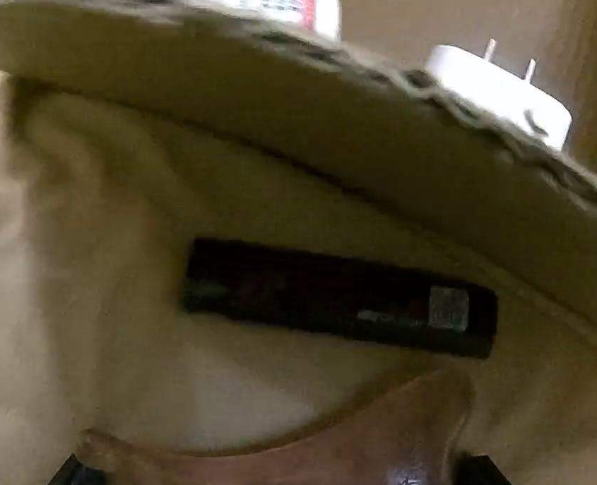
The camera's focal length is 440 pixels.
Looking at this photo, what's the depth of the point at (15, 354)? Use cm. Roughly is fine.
10 centimetres.
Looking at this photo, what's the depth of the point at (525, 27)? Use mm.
121 millimetres.
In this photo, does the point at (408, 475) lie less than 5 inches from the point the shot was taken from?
Yes.
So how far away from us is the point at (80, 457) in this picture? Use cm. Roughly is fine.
9 centimetres.
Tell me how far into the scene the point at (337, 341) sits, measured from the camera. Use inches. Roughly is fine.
4 inches.
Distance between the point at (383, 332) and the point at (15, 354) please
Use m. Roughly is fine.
0.10 metres.
